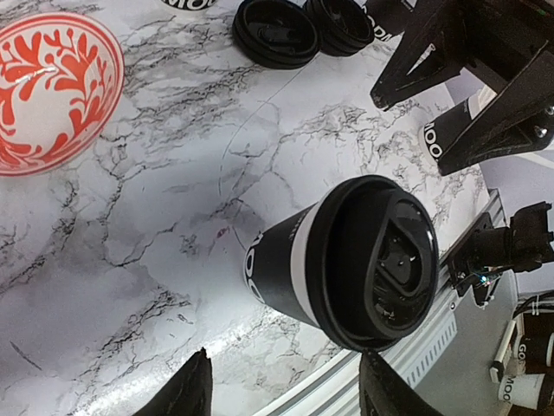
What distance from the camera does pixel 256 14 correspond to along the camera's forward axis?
0.805 ft

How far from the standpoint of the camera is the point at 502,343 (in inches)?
17.30

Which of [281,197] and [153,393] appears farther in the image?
[281,197]

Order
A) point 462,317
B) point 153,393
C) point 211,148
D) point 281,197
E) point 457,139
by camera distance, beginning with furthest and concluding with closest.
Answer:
point 462,317, point 281,197, point 211,148, point 153,393, point 457,139

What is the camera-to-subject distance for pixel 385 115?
0.34 m

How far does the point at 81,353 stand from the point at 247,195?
0.17 metres

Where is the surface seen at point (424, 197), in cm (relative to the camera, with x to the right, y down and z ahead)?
(18.7, -2.2, 35.5)

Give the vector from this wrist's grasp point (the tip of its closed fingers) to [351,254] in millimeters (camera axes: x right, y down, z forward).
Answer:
(27, -37, 21)

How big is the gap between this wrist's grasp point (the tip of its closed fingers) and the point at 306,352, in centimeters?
15.6

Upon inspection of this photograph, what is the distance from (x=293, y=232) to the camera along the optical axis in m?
0.14

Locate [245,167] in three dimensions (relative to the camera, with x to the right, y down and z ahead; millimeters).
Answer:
(-30, -38, 236)

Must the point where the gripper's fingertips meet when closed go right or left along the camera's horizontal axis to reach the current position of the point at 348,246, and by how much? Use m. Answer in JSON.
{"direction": "right", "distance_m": 0.026}

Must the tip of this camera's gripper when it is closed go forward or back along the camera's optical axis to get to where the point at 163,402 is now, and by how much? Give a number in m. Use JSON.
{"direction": "back", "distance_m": 0.033}

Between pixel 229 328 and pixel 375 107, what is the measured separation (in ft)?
0.98

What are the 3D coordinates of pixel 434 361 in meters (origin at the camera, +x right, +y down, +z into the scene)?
(0.206, 0.199, 0.324)

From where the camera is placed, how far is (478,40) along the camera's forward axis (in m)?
0.12

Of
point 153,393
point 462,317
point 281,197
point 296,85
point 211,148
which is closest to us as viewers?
point 153,393

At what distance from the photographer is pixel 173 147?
0.21m

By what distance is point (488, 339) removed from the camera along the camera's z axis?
0.42 metres

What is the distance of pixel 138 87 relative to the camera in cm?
20.0

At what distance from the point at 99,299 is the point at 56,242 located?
0.05 meters

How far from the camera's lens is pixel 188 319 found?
0.631 ft

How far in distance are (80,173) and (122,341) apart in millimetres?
120

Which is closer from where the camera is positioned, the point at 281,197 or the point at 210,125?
the point at 210,125

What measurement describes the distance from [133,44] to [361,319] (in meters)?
0.27

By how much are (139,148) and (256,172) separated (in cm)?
9.7
